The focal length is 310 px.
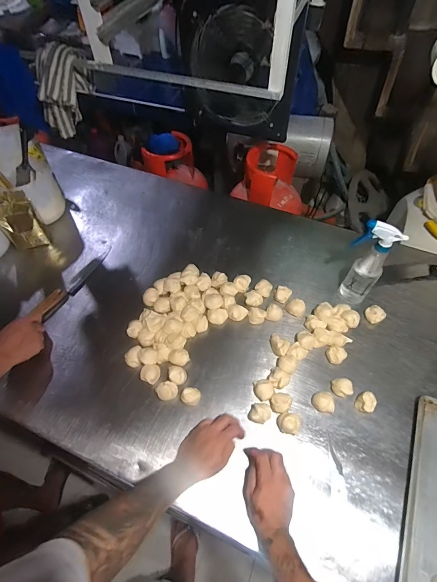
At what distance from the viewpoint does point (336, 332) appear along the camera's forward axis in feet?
2.449

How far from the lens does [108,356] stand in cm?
75.5

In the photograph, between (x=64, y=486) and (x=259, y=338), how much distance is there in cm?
114.0

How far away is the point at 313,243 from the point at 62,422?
0.806 metres

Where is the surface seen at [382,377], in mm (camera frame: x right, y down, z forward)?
(380, 204, 710)

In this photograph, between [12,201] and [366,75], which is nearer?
[12,201]

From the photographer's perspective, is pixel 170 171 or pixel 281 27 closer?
pixel 281 27

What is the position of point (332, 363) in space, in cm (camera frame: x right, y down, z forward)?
(26.6, 17.0, 71.6)

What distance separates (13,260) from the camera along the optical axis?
36.05 inches

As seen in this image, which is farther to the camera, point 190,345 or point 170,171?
point 170,171

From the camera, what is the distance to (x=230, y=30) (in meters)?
0.902

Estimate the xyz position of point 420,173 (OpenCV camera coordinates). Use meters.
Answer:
(0.984, -0.568, 1.570)

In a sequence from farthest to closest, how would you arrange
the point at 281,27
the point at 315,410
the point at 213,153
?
the point at 213,153 → the point at 315,410 → the point at 281,27

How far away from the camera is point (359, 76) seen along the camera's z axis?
1435 millimetres

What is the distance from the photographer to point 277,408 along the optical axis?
0.649m

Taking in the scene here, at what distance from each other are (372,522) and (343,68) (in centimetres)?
165.8

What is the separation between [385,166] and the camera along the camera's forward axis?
1847 millimetres

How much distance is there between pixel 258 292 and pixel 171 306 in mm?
226

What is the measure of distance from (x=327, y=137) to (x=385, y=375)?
1.026m

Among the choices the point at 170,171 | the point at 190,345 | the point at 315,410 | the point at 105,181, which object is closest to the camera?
the point at 315,410

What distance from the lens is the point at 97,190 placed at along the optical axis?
3.582 feet

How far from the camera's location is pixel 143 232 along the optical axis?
97.1 centimetres

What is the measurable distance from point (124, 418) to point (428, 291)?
84.9 centimetres
